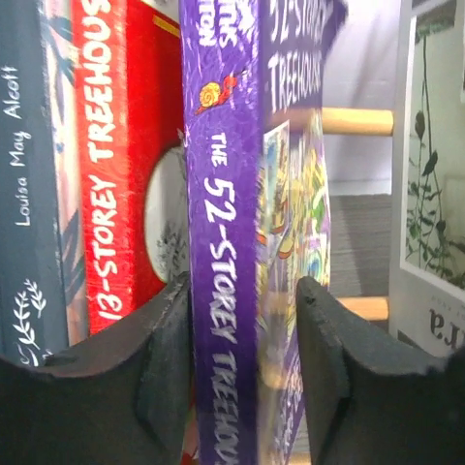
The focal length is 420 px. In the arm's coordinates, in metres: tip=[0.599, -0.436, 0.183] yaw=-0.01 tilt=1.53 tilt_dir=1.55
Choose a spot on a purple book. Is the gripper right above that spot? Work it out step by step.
Purple book: at (257, 43)
Going straight down, the gripper lands at: (245, 285)
Offset right in the picture ≈ -0.007 m (measured parallel to the ground, though from here the point appears right of the landing spot)
Offset up in the picture ≈ 0.015 m
Picture right, in the arm's axes = (cos(yaw), sin(yaw)) = (cos(-0.01), sin(-0.01)) = (1.000, -0.010)
Picture up, in the arm's axes = (-sin(yaw), cos(yaw)) = (0.010, 1.000)
Move = offset right · picture right + offset up · picture up = -0.007 · (1.000, -0.010) + 0.015 · (0.010, 1.000) = (-0.007, 0.015) m
New position = tip + move = (0.599, -0.436) + (-0.007, 0.015) = (0.592, -0.421) m
Length of the move = √((-0.007)² + 0.015²) = 0.017 m
Lined up (within 0.02 m)? 0.017 < 0.02, so yes
